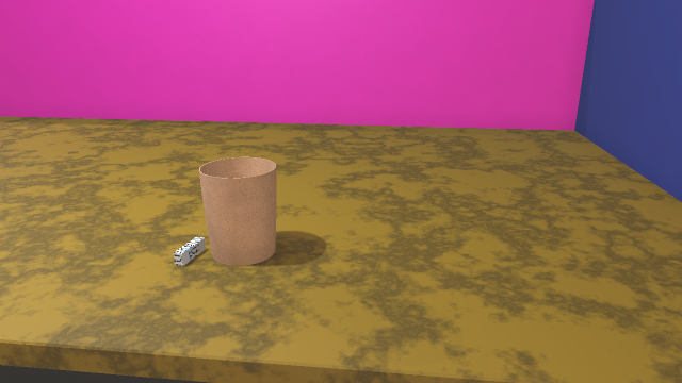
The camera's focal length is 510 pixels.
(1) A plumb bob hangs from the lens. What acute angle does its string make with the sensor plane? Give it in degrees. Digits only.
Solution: 19
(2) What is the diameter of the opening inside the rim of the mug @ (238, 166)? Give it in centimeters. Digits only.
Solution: 9.1
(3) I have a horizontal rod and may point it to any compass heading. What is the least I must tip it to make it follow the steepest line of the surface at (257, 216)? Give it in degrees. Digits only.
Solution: 87
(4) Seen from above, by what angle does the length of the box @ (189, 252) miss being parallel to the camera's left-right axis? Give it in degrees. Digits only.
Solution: 72
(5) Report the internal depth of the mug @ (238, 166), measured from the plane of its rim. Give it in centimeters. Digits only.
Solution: 10.9
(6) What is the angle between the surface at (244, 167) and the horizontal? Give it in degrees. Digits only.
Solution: 89
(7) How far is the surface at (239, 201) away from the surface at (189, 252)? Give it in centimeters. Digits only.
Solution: 10.3
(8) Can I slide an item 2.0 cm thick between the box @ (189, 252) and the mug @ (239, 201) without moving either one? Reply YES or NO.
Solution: NO
